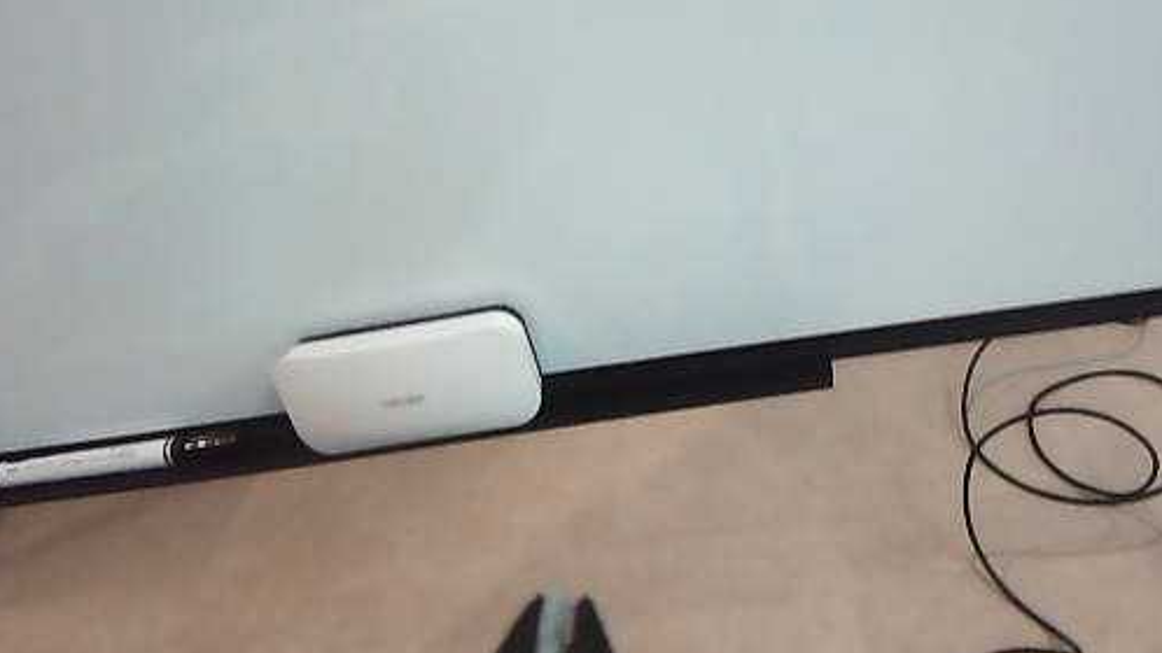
Q1. Length of the white rounded eraser (longest side) in millimetres? Just the number.
A1. 135

Q2. How broad is the white rounded eraser in millimetres? Just the number.
A2. 60

Q3. Give me the depth of the white rounded eraser. (Unit: millimetres) Just the number.
A3. 518

